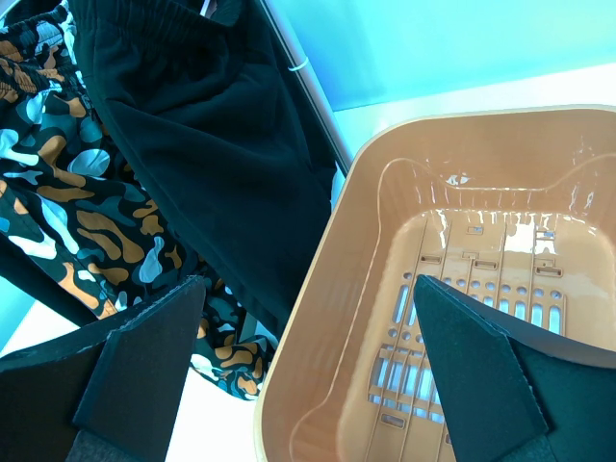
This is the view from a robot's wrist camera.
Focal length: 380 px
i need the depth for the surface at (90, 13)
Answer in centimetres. 22.1 centimetres
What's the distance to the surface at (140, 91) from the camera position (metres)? 0.247 metres
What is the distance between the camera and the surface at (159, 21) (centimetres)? 25.6 centimetres
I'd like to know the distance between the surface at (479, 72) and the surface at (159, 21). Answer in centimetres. 58.7 centimetres
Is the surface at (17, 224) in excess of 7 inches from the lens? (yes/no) Yes
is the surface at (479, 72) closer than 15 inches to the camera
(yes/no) No
